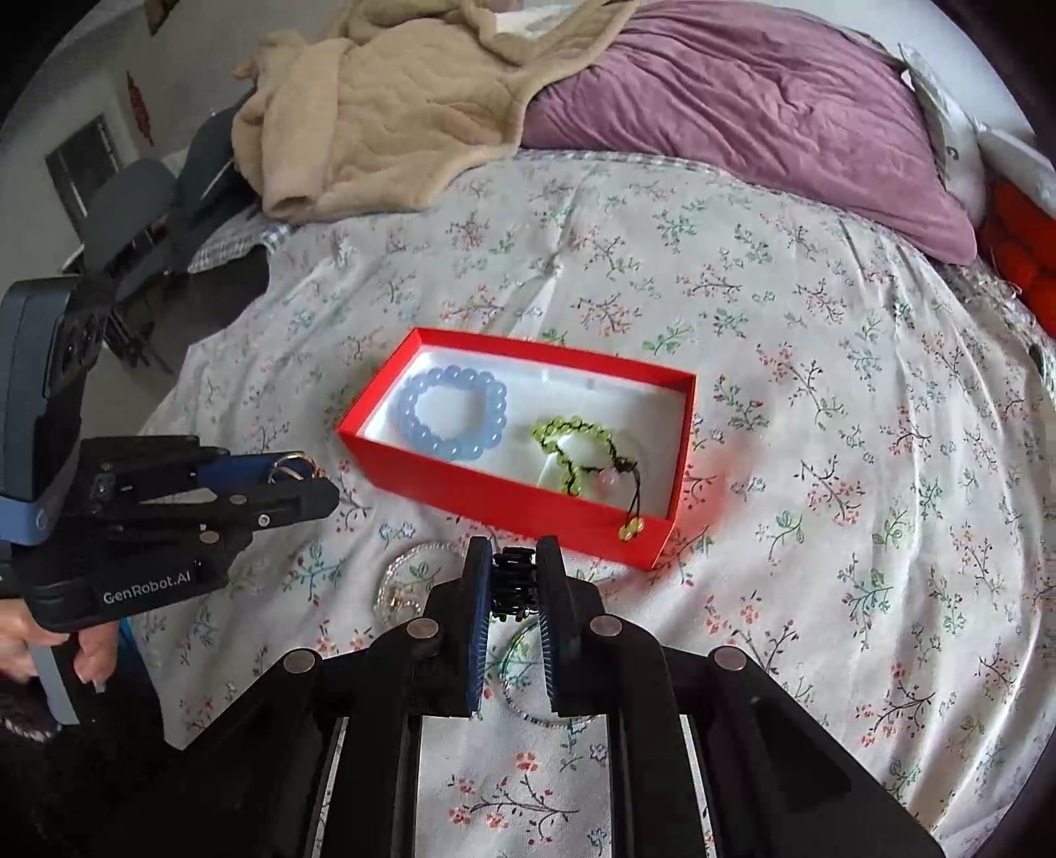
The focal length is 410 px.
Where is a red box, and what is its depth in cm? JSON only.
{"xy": [585, 525], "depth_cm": 18.2}
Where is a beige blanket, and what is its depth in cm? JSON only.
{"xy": [324, 150], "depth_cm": 55.0}
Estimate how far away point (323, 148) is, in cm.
54.9
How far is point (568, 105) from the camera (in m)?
0.479
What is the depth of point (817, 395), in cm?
23.7
